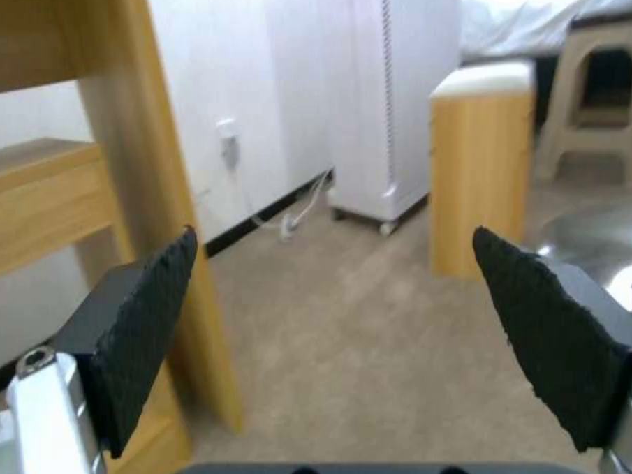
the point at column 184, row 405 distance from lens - 0.80 metres
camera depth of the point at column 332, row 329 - 0.95 metres
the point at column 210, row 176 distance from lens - 1.40 metres
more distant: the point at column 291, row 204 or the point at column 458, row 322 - The point at column 291, row 204
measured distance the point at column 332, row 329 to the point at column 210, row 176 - 0.76 metres
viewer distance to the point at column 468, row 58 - 2.20 metres
